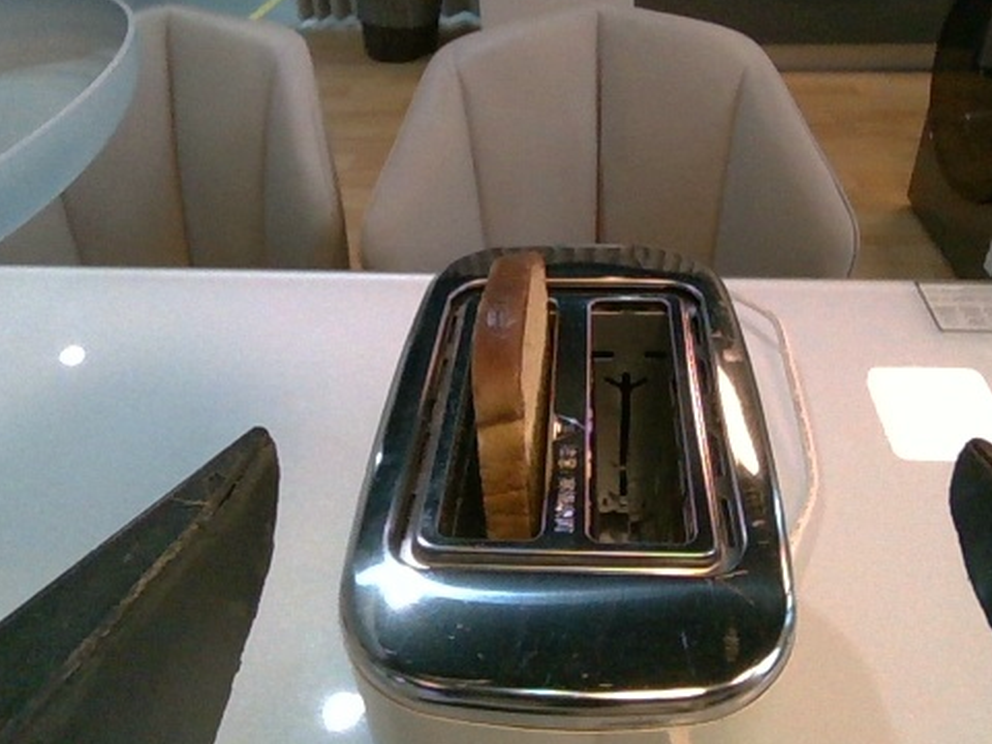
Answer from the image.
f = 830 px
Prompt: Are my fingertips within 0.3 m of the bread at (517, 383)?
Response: yes

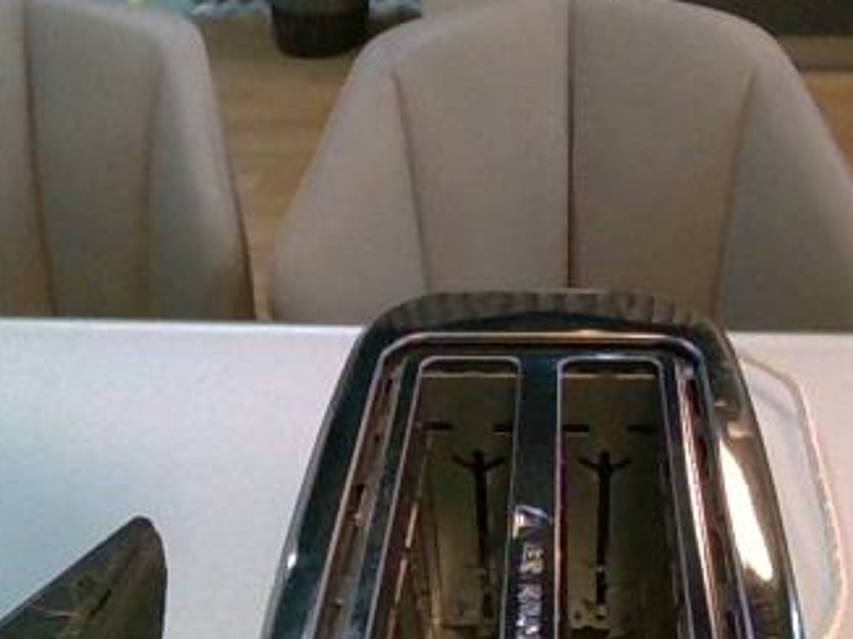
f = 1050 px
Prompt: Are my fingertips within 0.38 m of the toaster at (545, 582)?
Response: yes

